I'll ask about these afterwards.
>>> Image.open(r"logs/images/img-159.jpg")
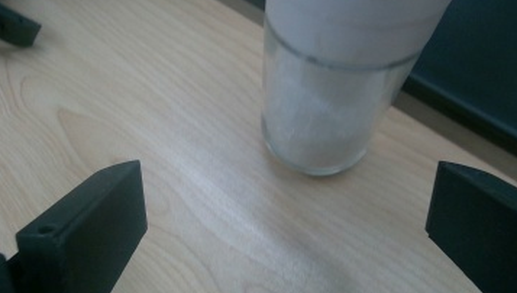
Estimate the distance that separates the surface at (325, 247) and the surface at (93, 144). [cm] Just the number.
11.8

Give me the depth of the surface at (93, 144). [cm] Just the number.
15.2

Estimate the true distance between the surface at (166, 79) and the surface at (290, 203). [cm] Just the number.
10.1

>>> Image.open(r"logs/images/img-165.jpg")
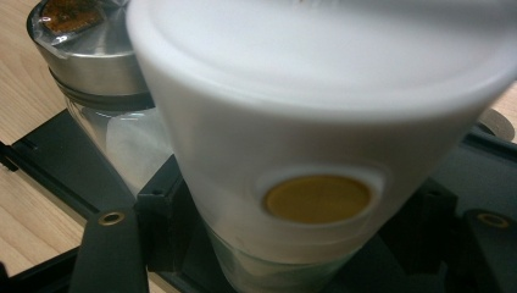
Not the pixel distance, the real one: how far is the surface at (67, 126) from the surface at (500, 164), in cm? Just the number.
34.2

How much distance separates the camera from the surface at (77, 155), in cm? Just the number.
19.6

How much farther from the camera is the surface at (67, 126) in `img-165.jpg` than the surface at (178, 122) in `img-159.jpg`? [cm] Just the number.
5.2

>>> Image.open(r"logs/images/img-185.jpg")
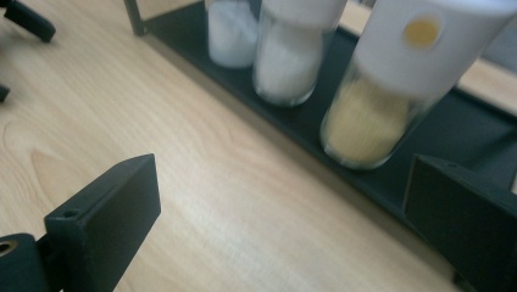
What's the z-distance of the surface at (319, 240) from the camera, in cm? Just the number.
17.9

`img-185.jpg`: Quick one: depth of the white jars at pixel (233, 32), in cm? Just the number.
24.0

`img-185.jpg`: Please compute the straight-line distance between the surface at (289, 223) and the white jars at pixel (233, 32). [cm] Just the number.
17.2

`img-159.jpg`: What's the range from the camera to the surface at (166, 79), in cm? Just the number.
17.9

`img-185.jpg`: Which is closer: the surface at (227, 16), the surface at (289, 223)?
surface at (289, 223)

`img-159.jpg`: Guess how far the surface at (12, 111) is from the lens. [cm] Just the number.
16.4

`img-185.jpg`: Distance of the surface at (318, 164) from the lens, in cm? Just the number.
21.6

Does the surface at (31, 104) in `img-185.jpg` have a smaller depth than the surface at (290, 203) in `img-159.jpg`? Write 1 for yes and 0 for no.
0

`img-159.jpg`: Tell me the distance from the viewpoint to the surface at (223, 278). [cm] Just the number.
11.6

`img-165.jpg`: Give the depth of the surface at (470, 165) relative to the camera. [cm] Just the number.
20.1

